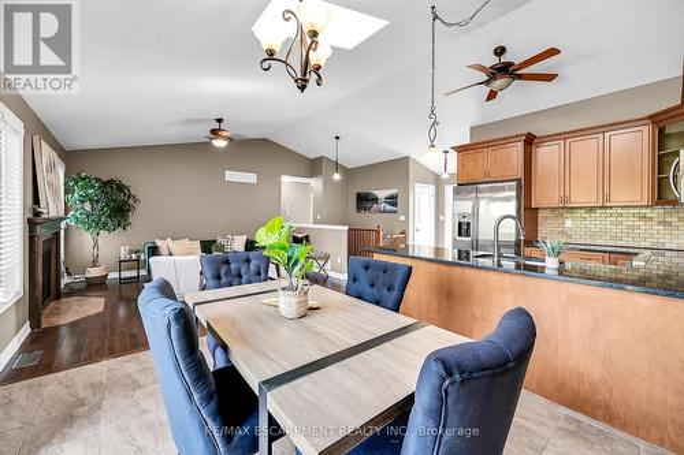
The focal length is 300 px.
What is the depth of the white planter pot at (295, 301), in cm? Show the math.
Edges: (293, 278), (293, 319)
True size ≈ 21.4 cm
Size in the image = 319 - 278 = 41 px
Depth = focal length · true size / size in the image = 300 · 21.4 / 41 = 156.6 cm
